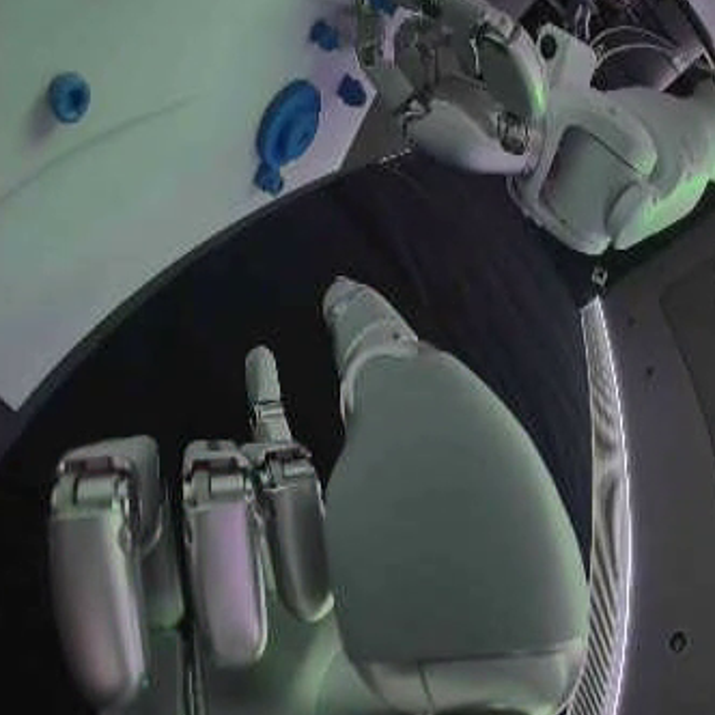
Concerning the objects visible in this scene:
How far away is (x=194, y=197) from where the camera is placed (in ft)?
0.582

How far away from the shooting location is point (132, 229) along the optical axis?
141mm

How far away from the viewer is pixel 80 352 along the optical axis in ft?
0.491

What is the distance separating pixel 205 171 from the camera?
170 mm

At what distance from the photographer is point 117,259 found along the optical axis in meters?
0.142

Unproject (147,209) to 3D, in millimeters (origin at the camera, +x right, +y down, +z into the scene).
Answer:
(-125, -77, 143)

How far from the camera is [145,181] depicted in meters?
0.128

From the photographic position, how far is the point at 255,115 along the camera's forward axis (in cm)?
17.3

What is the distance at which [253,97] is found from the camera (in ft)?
0.522

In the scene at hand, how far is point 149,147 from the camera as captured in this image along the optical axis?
11.6 cm
